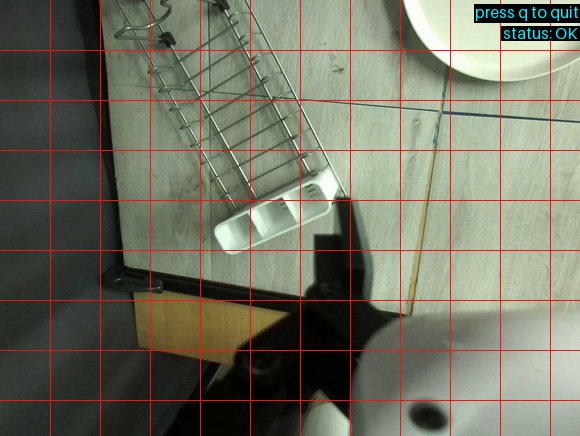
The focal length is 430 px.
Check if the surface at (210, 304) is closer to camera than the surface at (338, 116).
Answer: no
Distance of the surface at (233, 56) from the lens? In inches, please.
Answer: 23 inches
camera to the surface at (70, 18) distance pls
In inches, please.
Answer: 24 inches
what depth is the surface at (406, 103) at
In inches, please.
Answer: 21 inches
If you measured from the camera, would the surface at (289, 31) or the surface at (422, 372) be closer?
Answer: the surface at (422, 372)
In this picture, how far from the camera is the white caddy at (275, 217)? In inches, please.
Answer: 22 inches
